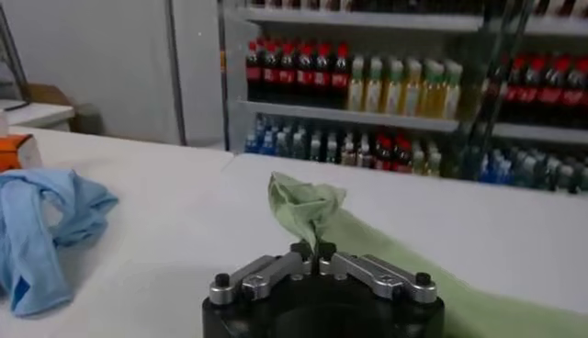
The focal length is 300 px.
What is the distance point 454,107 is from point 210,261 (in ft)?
3.706

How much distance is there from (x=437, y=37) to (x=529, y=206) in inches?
43.35

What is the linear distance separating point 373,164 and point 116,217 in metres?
1.077

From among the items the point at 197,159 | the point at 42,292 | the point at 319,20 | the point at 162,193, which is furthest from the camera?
the point at 319,20

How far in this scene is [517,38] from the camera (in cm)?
94.6

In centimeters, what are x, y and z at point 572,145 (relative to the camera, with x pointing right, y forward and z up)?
(122.0, 131.5, 12.4)

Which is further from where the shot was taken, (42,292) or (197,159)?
(197,159)

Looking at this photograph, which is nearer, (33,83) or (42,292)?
(42,292)

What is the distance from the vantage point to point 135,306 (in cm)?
28.7

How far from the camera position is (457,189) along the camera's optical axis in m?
0.517

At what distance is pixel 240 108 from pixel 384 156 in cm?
65.2

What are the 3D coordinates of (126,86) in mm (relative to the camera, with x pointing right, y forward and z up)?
(-1147, 2055, 594)

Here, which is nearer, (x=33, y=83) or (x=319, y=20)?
(x=319, y=20)

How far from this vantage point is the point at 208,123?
2.070 m

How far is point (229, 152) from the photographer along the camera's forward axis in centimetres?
60.4

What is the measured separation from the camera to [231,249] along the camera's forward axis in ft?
1.184

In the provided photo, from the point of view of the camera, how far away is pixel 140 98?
207.4cm

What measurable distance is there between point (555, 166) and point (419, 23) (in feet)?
2.491

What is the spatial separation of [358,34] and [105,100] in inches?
70.95

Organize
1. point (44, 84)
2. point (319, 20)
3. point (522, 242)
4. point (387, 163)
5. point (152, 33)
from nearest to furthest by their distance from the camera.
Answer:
point (522, 242), point (319, 20), point (387, 163), point (152, 33), point (44, 84)

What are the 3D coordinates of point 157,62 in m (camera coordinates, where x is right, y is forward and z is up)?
(-0.884, 1.949, 0.717)

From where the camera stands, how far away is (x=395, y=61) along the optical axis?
1193mm

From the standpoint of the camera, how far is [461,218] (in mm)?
439
